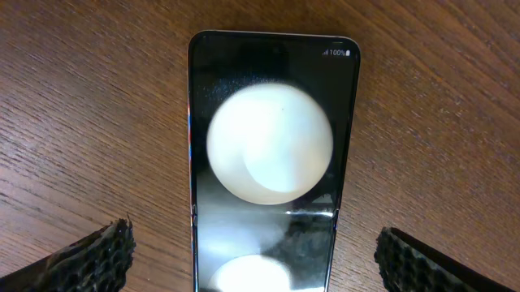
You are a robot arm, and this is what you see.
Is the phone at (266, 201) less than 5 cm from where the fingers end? yes
